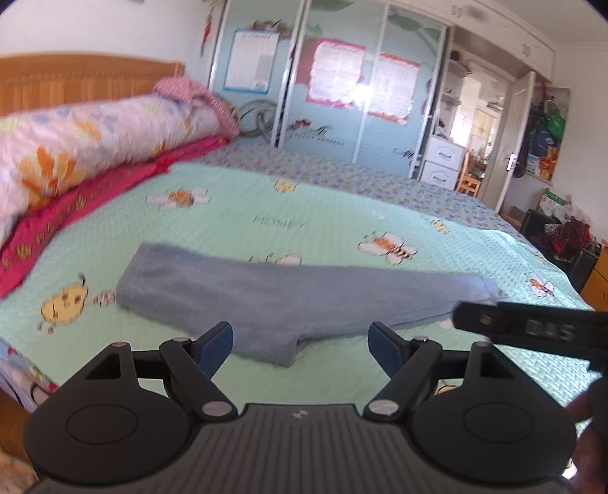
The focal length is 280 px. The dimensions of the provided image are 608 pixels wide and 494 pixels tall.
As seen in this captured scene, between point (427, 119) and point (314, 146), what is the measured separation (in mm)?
1040

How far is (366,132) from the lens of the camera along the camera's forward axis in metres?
2.197

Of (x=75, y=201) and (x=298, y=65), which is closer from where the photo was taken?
(x=75, y=201)

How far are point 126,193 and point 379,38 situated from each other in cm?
228.8

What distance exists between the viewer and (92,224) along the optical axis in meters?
0.493

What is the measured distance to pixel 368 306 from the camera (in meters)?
0.414

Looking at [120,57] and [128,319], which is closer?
[128,319]

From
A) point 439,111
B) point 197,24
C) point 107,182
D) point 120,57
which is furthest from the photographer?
point 439,111

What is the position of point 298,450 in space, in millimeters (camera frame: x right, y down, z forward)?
(0, 39, 47)

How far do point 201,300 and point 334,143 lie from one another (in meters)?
2.210

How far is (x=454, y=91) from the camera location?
2.191m

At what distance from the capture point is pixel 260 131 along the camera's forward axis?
226.6 cm

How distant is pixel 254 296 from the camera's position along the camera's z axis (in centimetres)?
40.1

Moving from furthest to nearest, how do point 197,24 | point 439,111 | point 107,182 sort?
1. point 439,111
2. point 197,24
3. point 107,182

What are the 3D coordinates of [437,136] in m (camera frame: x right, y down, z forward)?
(1.202, -1.056, 2.098)

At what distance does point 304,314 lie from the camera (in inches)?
14.99

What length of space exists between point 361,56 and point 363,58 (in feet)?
0.075

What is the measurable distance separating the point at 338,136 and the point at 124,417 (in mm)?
2460

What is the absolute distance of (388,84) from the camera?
1968 mm

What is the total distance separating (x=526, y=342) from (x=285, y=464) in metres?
0.116

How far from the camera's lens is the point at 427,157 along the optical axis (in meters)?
2.190

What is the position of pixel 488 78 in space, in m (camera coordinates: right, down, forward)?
(2.186, -2.063, 2.216)

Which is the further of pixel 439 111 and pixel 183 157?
pixel 439 111
